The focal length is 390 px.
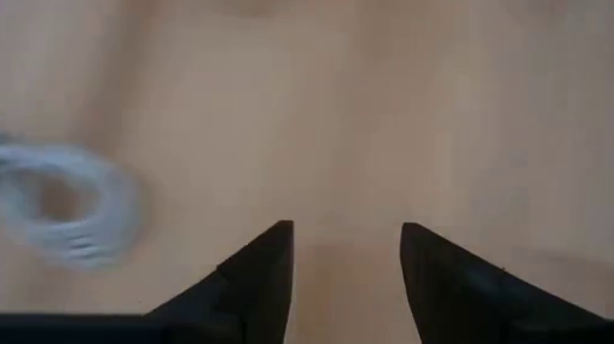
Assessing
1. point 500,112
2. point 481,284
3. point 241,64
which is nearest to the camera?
point 481,284

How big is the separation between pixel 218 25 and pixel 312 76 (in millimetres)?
61

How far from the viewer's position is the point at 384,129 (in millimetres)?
180

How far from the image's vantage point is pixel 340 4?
19.9 centimetres

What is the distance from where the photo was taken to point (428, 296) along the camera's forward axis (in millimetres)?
86

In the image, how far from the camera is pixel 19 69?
0.742 ft

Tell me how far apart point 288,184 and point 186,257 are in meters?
0.059

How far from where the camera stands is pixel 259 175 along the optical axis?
18.7 cm

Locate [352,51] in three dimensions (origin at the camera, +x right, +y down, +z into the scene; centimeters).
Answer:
(2.2, -5.9, 19.2)

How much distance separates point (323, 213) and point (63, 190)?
0.432 ft

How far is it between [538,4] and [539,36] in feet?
0.056

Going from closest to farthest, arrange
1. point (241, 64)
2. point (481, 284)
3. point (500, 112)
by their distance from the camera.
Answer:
point (481, 284), point (500, 112), point (241, 64)

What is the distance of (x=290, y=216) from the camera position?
0.590 feet

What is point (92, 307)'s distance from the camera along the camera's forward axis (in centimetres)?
18.8

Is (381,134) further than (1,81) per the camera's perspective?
No

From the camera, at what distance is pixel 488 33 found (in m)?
0.182

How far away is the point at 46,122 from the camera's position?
0.705 feet

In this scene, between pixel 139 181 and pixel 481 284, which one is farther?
pixel 139 181

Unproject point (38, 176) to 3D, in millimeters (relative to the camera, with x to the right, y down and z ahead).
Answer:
(-136, 2, 200)

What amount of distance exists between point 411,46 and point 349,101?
40mm

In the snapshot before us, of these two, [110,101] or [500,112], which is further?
[110,101]

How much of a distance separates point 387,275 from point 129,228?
12.5 cm

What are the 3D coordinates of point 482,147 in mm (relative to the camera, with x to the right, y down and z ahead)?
(78, -11, 171)
